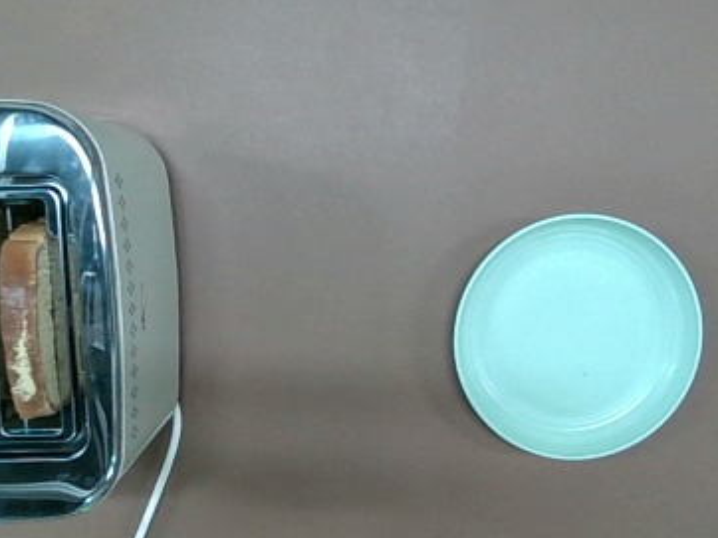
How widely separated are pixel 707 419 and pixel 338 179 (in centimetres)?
36.8

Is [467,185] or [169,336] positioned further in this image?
[467,185]

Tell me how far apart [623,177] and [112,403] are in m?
0.42

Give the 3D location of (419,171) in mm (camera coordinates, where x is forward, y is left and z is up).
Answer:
(618, -48, 77)

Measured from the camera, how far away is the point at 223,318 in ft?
2.06

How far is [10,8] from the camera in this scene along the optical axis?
0.60 metres

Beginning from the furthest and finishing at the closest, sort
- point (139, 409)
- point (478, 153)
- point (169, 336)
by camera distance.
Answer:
point (478, 153) > point (169, 336) > point (139, 409)

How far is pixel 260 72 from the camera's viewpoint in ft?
2.00

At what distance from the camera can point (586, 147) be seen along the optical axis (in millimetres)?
618

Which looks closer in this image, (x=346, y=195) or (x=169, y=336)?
(x=169, y=336)

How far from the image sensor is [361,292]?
0.63m

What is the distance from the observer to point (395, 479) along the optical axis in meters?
0.64

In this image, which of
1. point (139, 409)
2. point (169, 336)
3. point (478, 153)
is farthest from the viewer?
point (478, 153)

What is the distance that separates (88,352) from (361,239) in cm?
25.0

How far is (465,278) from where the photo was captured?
2.059 feet

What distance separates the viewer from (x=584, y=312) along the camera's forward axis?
625 mm

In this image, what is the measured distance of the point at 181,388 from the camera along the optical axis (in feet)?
2.08

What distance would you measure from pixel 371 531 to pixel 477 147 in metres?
0.33

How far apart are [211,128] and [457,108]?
0.20m

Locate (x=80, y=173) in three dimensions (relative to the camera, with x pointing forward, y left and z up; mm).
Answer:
(436, 158, 54)

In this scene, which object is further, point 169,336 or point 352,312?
point 352,312

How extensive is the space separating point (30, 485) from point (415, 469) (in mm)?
313

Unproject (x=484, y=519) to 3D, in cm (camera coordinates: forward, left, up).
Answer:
(64.9, -10.7, -21.3)
